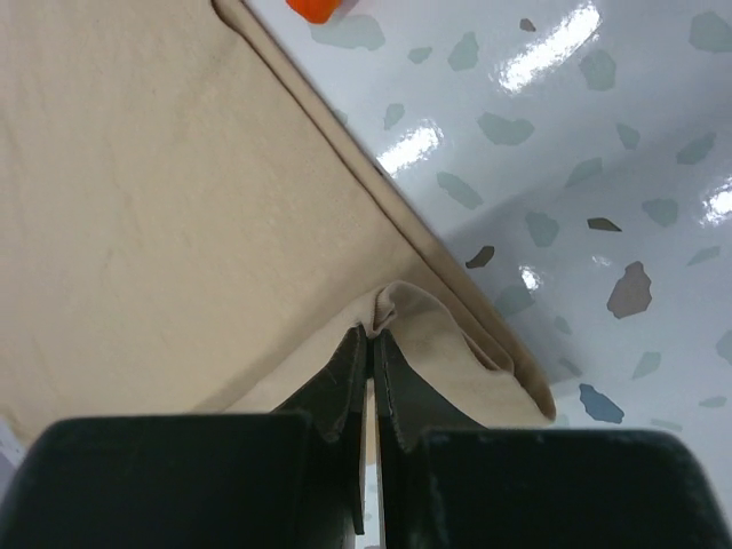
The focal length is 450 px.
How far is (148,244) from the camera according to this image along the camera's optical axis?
27.4cm

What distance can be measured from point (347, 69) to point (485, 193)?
0.069 meters

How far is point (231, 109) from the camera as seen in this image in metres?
0.199

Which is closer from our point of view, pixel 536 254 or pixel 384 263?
pixel 536 254

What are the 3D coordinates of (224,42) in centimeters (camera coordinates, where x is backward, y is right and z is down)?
(-18.5, -6.3, -9.9)

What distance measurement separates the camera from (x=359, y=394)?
9.1 centimetres

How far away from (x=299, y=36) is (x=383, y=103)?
42mm

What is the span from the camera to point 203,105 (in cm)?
20.5

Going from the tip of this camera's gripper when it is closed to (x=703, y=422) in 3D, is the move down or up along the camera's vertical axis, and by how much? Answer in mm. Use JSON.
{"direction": "down", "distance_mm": 35}

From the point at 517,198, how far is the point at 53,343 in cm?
43.8

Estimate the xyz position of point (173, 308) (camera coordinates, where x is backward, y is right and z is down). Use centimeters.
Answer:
(-29.2, -13.2, 1.7)

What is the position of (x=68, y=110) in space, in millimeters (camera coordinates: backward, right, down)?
(-251, -173, -97)

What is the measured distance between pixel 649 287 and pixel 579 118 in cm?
6.3

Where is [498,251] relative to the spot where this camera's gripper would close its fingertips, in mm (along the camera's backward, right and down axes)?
(-23, 49, -30)

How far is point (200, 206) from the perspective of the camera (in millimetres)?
237

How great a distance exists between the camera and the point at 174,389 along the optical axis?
1.127ft

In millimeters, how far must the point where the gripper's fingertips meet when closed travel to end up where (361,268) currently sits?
62

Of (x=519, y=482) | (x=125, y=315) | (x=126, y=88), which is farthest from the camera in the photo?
(x=125, y=315)

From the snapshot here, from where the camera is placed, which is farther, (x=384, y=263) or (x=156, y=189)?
(x=156, y=189)

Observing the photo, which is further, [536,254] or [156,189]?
[156,189]

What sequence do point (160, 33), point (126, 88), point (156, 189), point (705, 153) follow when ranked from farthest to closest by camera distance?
point (156, 189) > point (126, 88) > point (160, 33) > point (705, 153)

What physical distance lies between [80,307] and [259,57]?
27.7 centimetres

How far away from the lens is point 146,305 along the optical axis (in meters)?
0.307

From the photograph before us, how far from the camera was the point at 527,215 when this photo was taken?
0.529 feet

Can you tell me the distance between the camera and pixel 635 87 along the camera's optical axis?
0.130 metres

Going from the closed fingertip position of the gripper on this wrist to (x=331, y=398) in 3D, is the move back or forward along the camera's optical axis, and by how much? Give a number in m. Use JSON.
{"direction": "back", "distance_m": 0.065}
